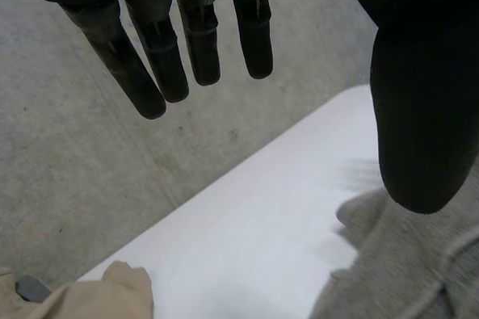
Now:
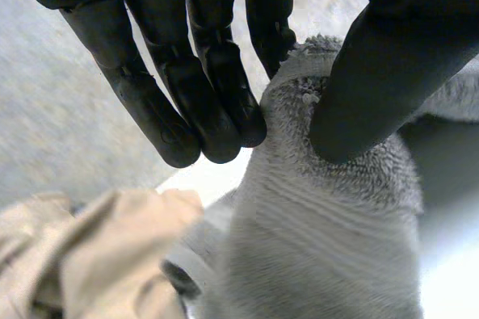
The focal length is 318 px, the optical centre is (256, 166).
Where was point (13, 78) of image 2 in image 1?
out of view
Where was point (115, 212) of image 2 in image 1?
[64, 308]
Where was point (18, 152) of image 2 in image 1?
out of view
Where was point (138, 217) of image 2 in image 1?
[86, 313]
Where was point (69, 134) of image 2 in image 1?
[22, 205]
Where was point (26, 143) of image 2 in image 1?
out of view
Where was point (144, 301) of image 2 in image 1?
out of view
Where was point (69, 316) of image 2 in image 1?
out of view
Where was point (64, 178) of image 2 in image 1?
[11, 249]
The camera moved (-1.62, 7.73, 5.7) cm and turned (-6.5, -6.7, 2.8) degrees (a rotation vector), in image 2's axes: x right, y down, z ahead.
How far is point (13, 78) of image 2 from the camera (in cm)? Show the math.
Match in image 1: out of view, so can't triangulate
Estimated depth ≈ 50.6 cm
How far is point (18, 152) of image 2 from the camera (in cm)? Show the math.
Match in image 1: out of view, so can't triangulate
Estimated depth ≈ 52.4 cm
